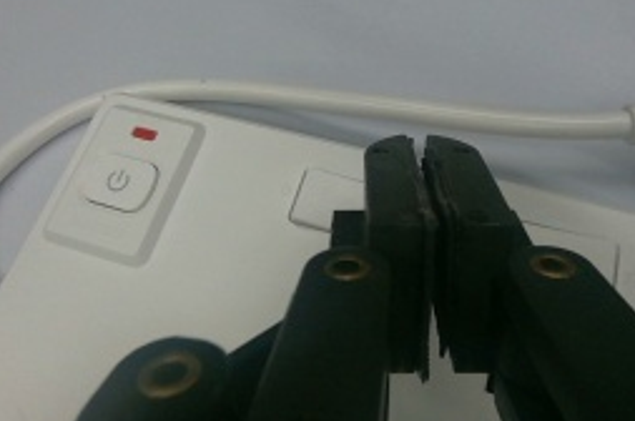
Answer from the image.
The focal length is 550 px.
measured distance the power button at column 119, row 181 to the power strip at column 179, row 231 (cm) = 2.1
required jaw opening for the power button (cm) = 1.3
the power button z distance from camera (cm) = 13.5
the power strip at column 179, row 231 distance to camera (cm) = 12.9
